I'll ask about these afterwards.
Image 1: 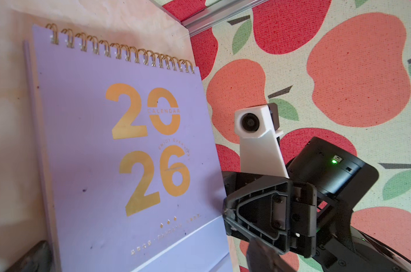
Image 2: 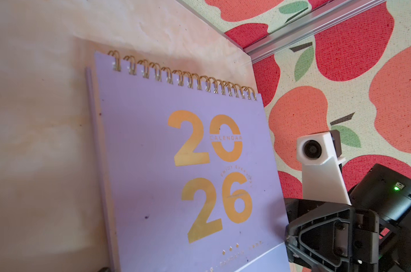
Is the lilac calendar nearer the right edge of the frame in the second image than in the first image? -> Yes.
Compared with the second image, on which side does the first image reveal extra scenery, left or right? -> Right.
